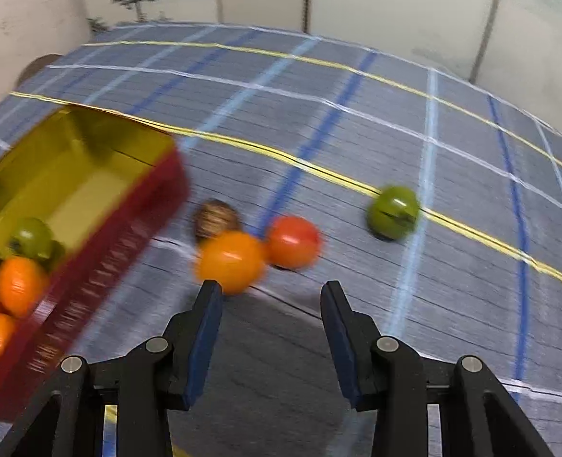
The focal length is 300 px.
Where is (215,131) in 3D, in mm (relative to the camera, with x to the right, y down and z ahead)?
(-62, -91, 263)

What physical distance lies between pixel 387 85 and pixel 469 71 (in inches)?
20.07

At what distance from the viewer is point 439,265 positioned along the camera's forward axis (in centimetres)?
18.6

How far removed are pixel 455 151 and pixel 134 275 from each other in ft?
1.02

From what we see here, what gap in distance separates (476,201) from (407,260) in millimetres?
104

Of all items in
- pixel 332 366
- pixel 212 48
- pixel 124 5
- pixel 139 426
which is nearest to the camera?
pixel 139 426

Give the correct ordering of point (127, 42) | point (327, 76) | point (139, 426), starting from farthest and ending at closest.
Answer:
1. point (127, 42)
2. point (327, 76)
3. point (139, 426)

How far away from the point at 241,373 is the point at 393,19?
0.83 metres

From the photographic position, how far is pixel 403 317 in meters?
0.17

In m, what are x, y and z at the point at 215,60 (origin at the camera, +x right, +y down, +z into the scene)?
(-0.093, -0.242, 0.367)

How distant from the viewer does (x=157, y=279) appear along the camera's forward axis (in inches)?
6.78

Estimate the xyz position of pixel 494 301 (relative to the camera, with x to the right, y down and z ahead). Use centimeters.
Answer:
(15.4, 5.5, 16.7)

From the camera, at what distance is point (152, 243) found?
0.19 meters

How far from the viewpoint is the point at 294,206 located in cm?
21.2

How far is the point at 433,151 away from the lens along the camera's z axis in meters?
0.26

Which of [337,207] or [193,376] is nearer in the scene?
[193,376]

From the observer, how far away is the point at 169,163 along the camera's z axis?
0.564 feet

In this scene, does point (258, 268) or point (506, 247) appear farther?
point (506, 247)

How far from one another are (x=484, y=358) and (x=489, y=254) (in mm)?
84

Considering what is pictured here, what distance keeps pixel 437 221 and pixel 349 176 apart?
8.0 cm

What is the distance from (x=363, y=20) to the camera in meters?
0.63

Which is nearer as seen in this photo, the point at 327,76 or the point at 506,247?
the point at 506,247

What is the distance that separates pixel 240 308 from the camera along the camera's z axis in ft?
0.55
